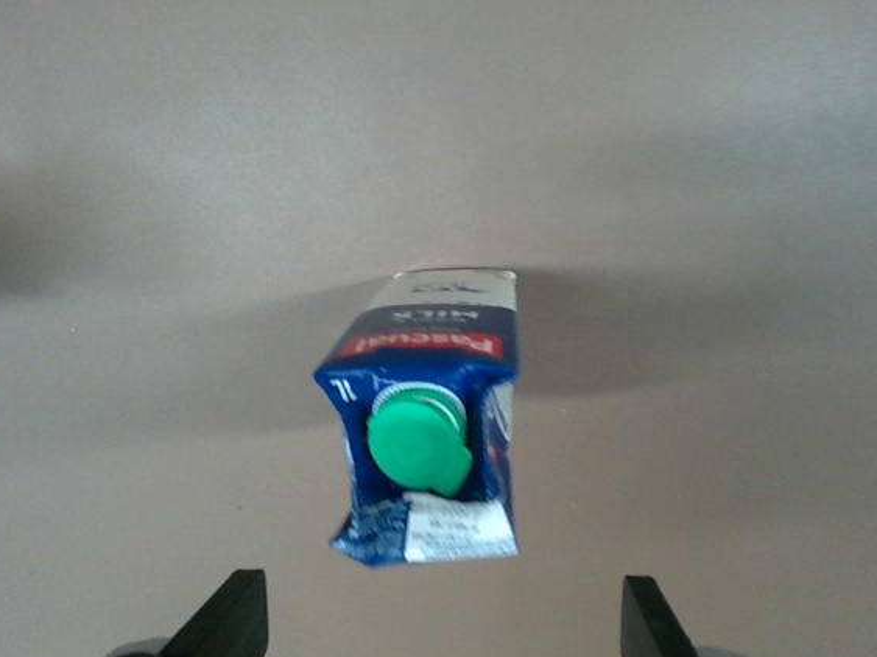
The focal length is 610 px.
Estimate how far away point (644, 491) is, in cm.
42.3
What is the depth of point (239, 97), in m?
0.340
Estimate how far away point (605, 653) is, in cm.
47.2
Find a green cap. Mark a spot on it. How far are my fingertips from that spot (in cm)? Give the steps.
Where the fingertips would meet: at (445, 608), depth ~ 16.4 cm
Green cap: at (418, 432), depth ~ 19.1 cm
Forward = object depth - fingertip depth = 19.1 - 16.4 = 2.7 cm
Right of the fingertips ~ -1.0 cm
Down from the fingertips ~ -4.6 cm
Straight-line distance = sqrt(forward**2 + right**2 + down**2) = sqrt(2.7**2 + (-1.0)**2 + (-4.6)**2) = 5.4 cm
